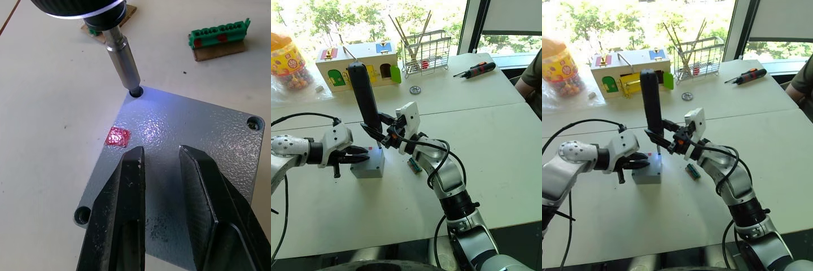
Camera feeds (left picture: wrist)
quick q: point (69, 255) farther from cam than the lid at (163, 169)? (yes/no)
Yes
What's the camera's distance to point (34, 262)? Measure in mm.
Close to 144 mm.
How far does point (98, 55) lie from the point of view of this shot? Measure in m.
Somewhere near 0.203 m.
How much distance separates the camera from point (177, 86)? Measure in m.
Roughly 0.185 m.
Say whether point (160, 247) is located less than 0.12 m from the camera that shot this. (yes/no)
Yes
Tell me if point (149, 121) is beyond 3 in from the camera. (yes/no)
Yes
